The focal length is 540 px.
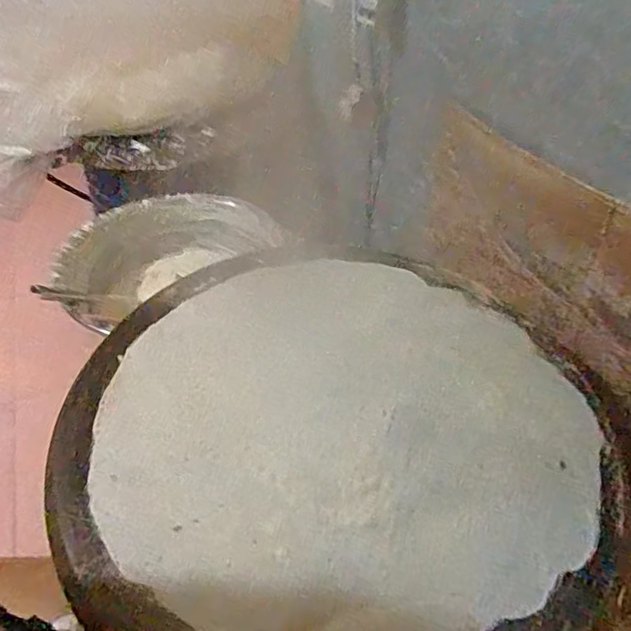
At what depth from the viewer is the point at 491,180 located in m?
0.772

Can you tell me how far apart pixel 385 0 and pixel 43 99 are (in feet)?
2.148

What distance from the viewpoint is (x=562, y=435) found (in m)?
0.524

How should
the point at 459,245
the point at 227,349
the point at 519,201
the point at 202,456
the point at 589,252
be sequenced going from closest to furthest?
the point at 202,456, the point at 227,349, the point at 589,252, the point at 519,201, the point at 459,245

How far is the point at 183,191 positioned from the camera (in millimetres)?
1042

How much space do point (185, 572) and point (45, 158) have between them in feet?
3.033

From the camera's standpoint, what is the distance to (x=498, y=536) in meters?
0.459

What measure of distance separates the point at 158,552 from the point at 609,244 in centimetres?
56.4

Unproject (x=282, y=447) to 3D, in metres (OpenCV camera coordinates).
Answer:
(-0.031, 0.121, 0.501)

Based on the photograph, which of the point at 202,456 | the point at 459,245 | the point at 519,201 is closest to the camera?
the point at 202,456

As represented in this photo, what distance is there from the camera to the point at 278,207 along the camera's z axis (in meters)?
1.034

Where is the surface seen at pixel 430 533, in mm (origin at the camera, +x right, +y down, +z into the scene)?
(94, 178, 457)

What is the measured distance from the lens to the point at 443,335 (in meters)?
0.609

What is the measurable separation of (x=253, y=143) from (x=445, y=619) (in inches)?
34.91

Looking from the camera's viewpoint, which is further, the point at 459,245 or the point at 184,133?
the point at 184,133

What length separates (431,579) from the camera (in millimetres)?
435

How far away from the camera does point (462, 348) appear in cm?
59.5

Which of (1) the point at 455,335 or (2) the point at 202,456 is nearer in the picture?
(2) the point at 202,456

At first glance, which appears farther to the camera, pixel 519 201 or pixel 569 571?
pixel 519 201

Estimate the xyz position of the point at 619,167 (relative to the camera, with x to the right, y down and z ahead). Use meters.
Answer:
(0.323, -0.158, 0.594)

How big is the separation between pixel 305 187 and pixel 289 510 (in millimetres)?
711

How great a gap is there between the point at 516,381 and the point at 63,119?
3.062 ft

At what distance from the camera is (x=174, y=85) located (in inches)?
42.06
